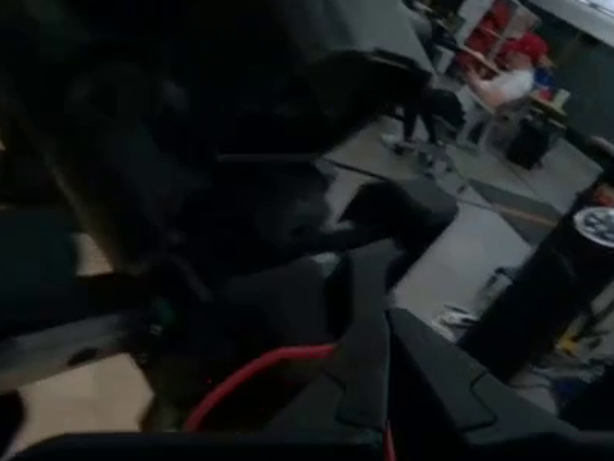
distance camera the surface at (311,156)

15.7 centimeters

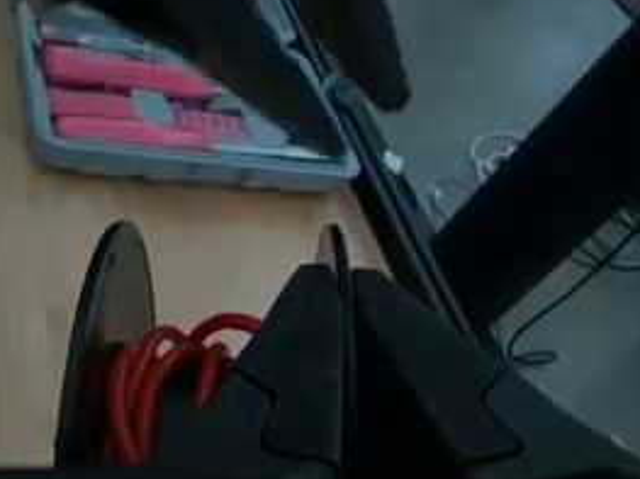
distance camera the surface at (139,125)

42.4 centimeters

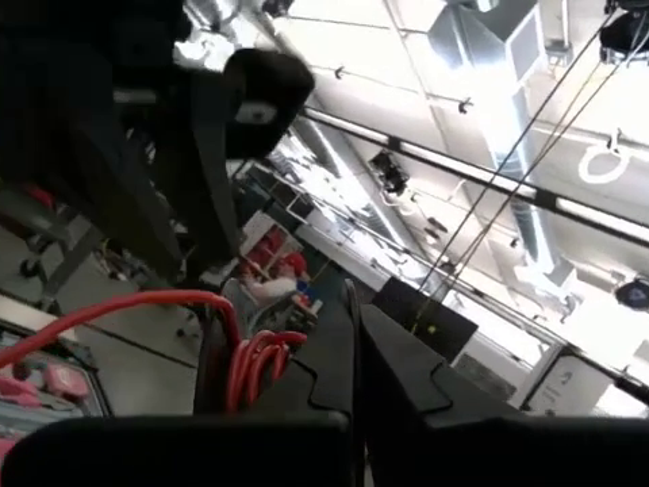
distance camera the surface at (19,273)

260.5 centimeters

